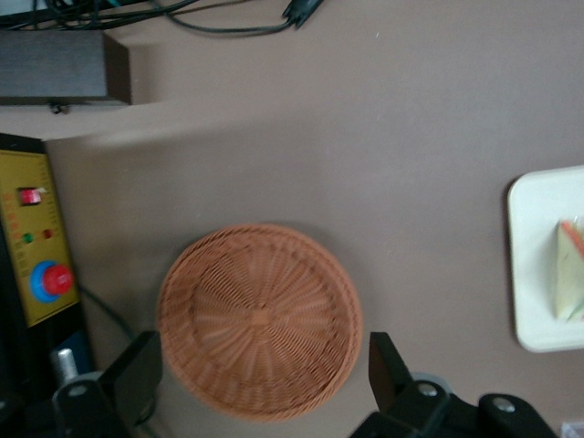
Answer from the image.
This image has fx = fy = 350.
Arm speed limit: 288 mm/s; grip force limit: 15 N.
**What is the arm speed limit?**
The arm speed limit is 288 mm/s.

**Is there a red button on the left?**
Yes, there is a red button on the left.

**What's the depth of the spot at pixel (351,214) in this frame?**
0.523 m

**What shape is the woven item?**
Round

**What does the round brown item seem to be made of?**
Woven wicker

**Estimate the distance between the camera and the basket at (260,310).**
0.534 m

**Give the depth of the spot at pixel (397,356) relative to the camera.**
0.127 m

